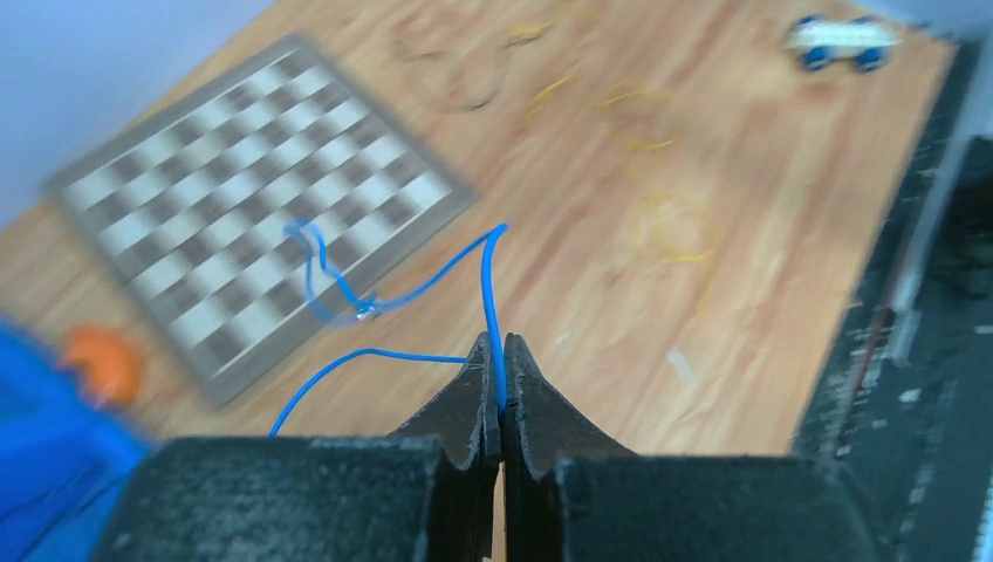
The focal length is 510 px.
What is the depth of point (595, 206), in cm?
50.5
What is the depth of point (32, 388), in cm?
36.4
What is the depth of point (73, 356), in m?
0.41
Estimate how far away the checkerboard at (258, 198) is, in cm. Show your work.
Real size ≈ 27.8 cm
Edge pixels: (134, 294), (379, 107)
Size in pixels = √((379 - 134)² + (294 - 107)²) = 308 px
Depth = focal length · real size / size in pixels = 510 · 27.8 / 308 = 46.0 cm
